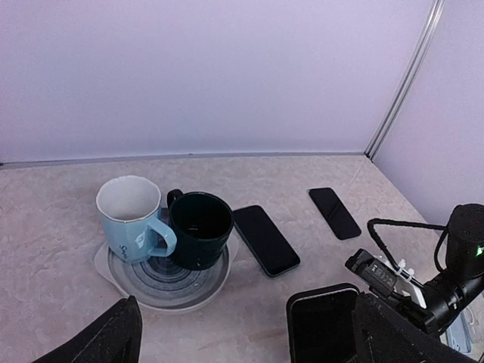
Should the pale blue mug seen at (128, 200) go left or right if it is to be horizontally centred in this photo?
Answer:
right
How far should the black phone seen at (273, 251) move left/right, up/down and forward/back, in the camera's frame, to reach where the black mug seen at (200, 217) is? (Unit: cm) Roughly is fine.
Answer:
left: 12cm, then up: 7cm, then back: 4cm
